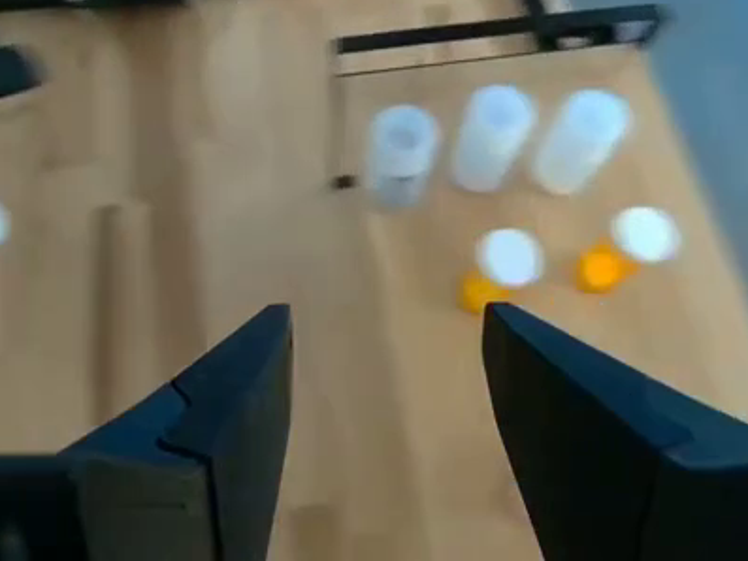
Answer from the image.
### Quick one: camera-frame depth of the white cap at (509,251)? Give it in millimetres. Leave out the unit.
268

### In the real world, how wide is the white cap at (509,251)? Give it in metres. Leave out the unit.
0.028

